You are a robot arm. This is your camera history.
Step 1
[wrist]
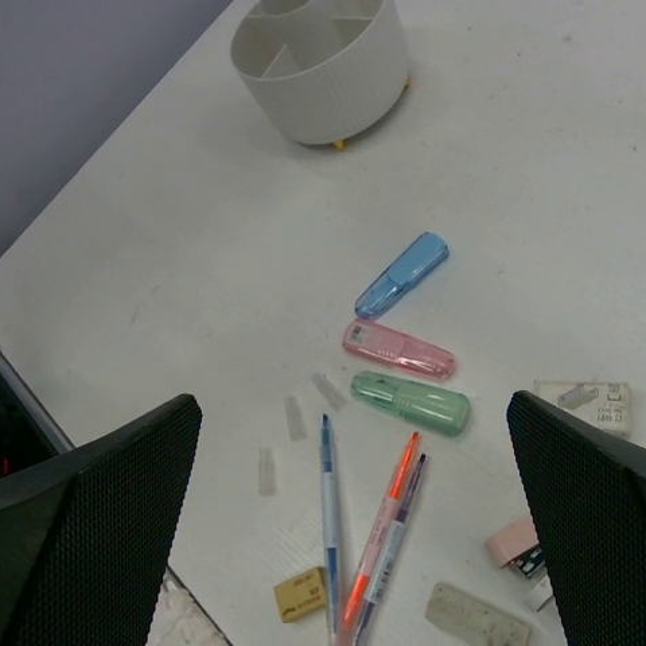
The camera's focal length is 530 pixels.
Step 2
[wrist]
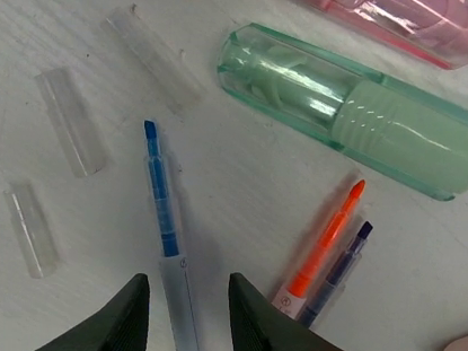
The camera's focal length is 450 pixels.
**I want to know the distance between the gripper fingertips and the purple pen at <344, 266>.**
55 millimeters

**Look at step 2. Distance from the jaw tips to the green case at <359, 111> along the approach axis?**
20 millimeters

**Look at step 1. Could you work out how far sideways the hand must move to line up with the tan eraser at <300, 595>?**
34 millimeters to the left

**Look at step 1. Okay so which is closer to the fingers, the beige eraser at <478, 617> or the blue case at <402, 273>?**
the beige eraser

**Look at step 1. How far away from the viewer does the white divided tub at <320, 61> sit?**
451 millimeters

